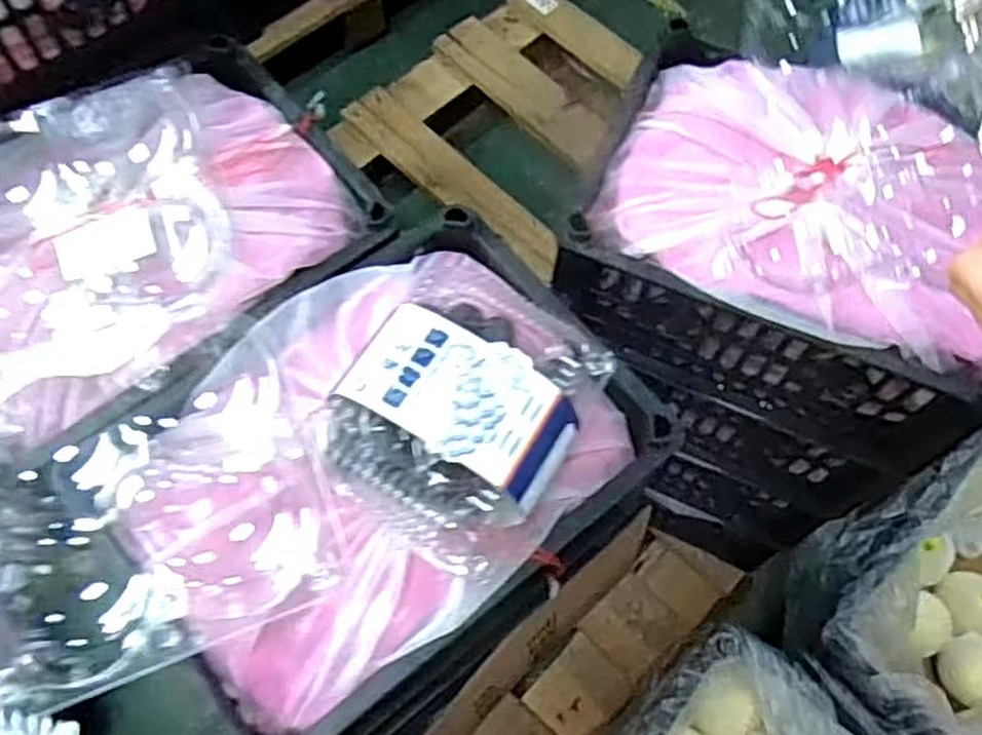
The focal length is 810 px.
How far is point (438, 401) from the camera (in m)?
0.46
